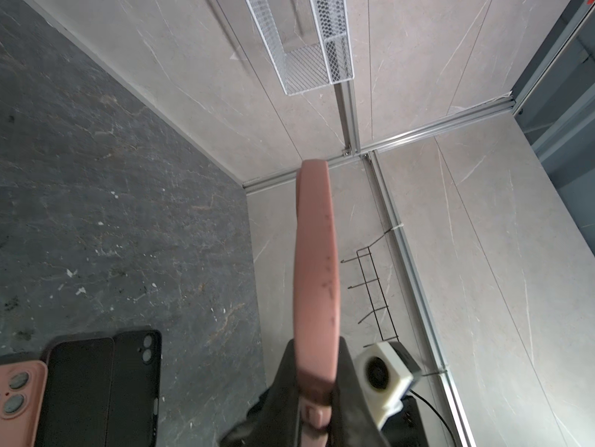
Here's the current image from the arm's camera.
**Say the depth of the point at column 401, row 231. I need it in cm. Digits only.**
73.9

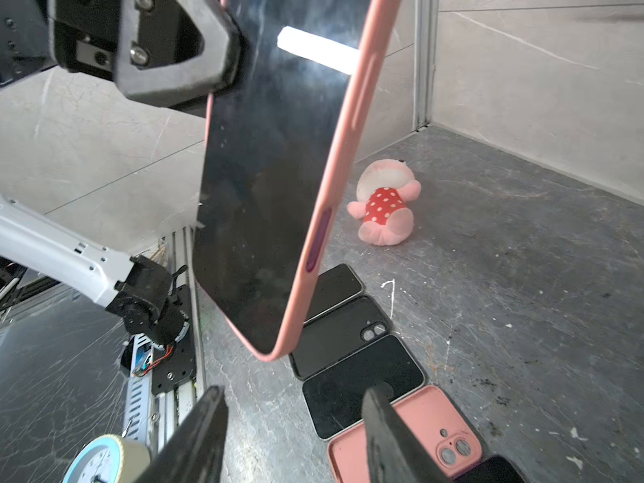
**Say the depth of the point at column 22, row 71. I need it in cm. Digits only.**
16.9

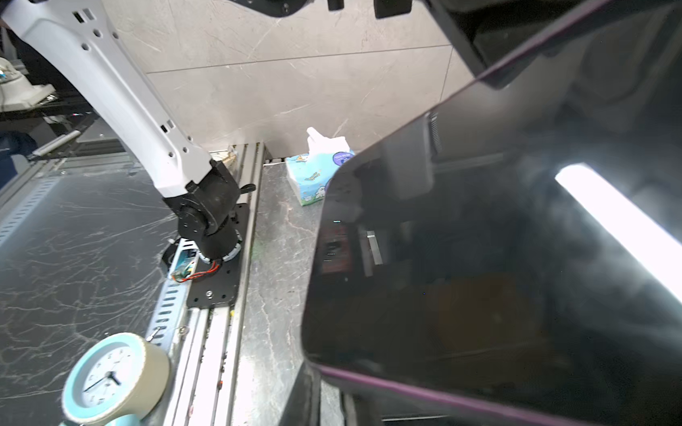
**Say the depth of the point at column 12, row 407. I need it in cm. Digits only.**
30.4

